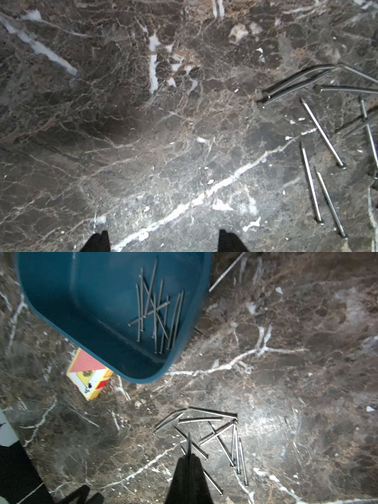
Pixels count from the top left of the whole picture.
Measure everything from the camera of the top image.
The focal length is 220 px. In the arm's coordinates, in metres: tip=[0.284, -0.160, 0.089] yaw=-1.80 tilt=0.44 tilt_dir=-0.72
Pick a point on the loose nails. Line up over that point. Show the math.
Loose nails: at (321, 132)
Spot straight below the gripper: (143, 180)
Offset right in the picture ~ 0.155 m
Offset up in the picture ~ 0.029 m
Picture right, in the arm's axes = (cos(yaw), sin(yaw)) = (cos(-1.80), sin(-1.80)) = (-0.227, -0.974)
Picture up, in the arm's axes = (-sin(yaw), cos(yaw)) = (0.974, -0.227)
Move = offset right * picture right + offset up * picture up = 0.155 * (-0.227, -0.974) + 0.029 * (0.974, -0.227) = (-0.007, -0.158) m
Target = tip + move = (0.284, -0.160) + (-0.007, -0.158) = (0.277, -0.318) m
Length of the move = sqrt((-0.007)**2 + (-0.158)**2) = 0.158 m
Lined up to begin with (within 0.02 m)? 0.158 >= 0.02, so no
